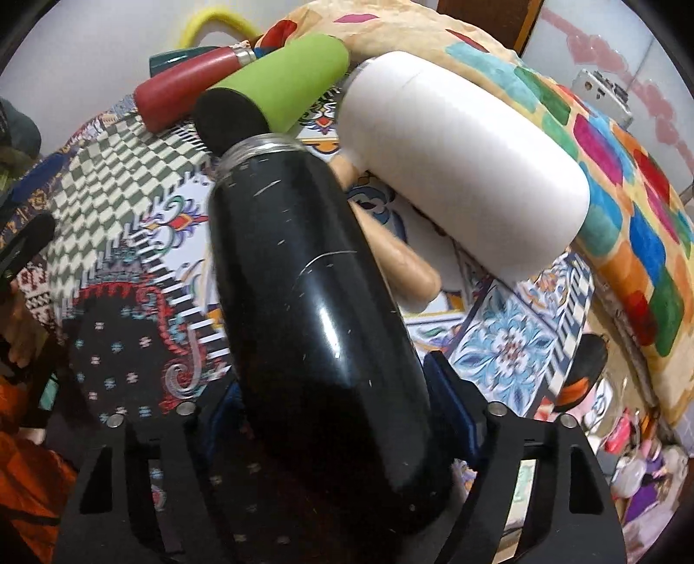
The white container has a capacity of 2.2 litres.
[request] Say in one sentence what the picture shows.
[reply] The picture shows a black gripper at a glossy black flask, with several other coloured cylindrical containers lying on a patterned cloth.
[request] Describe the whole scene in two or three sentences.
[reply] A black gripper is positioned around a scratched, glossy black flask on a surface covered with patterned cloth. White, green and red cylindrical containers lie nearby, along with a rounded wooden piece. A multicoloured spotted fabric runs along the right side, with a pile of mixed small items below it.
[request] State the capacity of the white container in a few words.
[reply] 2.2 litres
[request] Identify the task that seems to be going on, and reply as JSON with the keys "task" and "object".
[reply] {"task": "grasping or placing a container", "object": "black flask"}
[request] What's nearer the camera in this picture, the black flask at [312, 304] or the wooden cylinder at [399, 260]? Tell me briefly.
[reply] I'd say the black flask.
